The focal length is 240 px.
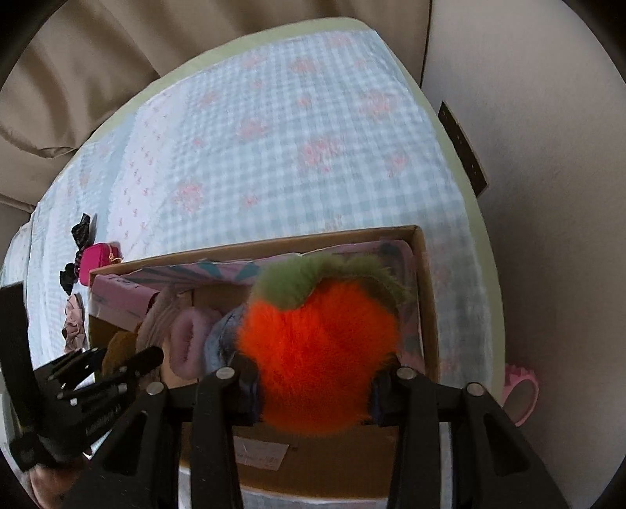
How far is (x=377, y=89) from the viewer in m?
0.247

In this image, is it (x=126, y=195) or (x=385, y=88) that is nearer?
(x=385, y=88)

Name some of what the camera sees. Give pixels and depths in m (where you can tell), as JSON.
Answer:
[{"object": "bed", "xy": [313, 157], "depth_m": 0.244}, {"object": "pale wall", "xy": [548, 118]}]

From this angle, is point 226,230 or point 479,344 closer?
point 479,344

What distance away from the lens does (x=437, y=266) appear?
7.75 inches

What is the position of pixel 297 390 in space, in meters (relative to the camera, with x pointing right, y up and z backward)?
(-0.005, -0.045, -0.079)

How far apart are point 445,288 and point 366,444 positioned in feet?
0.502

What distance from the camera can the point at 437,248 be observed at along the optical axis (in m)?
0.199

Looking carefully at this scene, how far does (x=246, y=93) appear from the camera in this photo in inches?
11.50

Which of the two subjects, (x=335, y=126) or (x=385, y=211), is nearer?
(x=385, y=211)

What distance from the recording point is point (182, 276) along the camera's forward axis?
187 mm

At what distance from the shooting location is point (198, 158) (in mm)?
284

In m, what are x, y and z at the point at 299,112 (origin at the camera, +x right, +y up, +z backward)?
(-0.017, 0.195, -0.262)

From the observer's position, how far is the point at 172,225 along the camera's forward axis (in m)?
0.273

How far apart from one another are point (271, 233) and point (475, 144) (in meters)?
0.451

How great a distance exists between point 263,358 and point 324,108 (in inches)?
11.43

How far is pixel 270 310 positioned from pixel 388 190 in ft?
0.590

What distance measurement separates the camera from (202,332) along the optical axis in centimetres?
19.1
